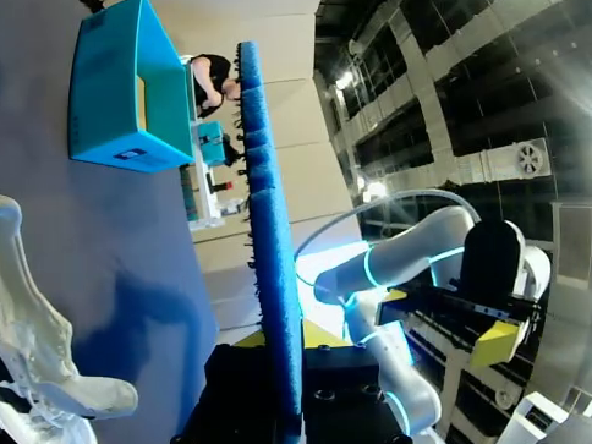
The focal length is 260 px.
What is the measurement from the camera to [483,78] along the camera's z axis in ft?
8.312

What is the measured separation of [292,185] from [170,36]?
72.62 inches

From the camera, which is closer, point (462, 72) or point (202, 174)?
point (202, 174)

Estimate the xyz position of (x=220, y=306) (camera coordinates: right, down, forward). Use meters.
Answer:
(-0.665, 0.748, 2.141)

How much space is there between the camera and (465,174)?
3.347 m

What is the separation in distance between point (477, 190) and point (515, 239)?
13.600 feet

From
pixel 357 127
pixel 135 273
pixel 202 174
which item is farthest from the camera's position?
pixel 357 127

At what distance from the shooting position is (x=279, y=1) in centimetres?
163.8

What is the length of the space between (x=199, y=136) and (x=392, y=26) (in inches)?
169.80

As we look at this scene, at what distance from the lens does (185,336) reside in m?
0.644

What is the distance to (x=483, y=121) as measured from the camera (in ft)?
9.187

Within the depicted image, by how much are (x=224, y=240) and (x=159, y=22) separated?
2006 millimetres

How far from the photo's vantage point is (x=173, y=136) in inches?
25.14

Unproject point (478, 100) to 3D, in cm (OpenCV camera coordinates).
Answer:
(266.8, -176.1, 276.9)

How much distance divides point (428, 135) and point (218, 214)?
3.722 metres

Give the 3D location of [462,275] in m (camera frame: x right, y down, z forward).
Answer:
(0.170, 0.055, 0.220)

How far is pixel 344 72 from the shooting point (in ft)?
17.895

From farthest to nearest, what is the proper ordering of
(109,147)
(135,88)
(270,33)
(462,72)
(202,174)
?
(462,72) > (270,33) > (202,174) > (109,147) > (135,88)

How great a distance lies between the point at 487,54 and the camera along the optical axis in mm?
2273

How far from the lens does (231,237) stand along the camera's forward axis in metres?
2.265

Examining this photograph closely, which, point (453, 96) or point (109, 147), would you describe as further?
point (453, 96)

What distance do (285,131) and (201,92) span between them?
112.1 centimetres
